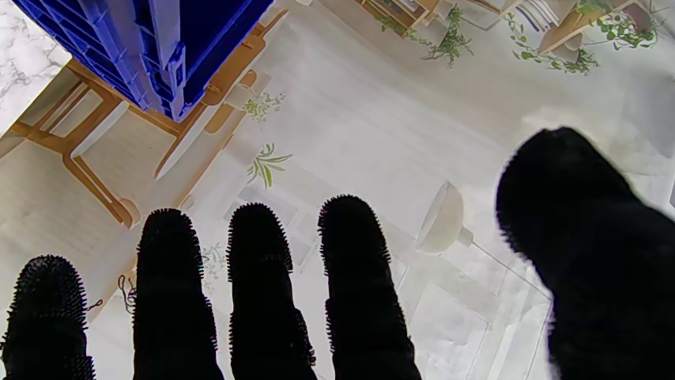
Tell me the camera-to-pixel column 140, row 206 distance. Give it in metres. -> 0.64 meters
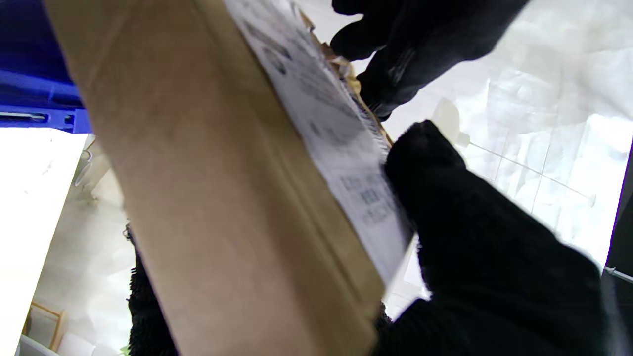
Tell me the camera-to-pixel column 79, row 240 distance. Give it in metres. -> 0.50 meters
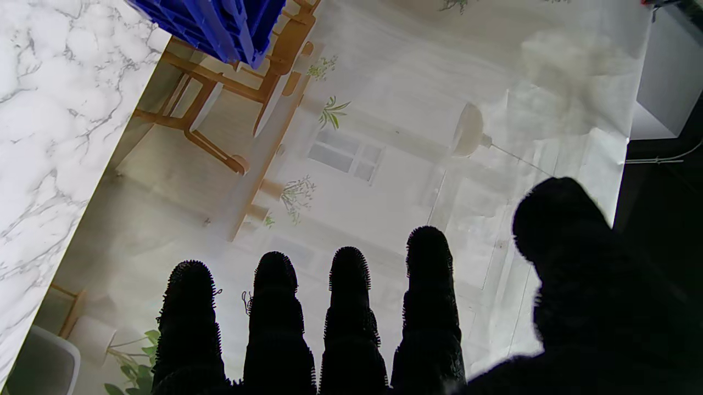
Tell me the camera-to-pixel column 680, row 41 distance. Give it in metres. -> 1.71 meters
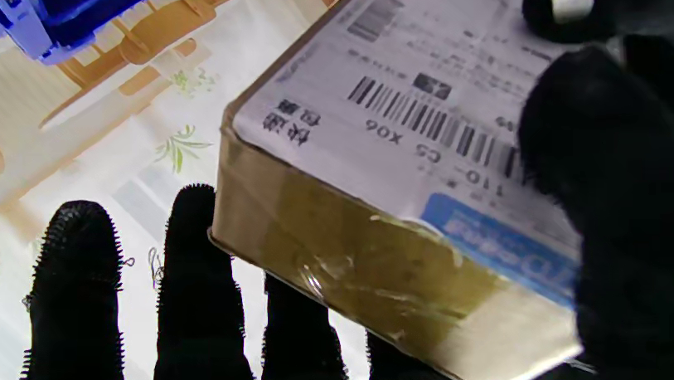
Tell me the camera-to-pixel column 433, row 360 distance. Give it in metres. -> 0.11 meters
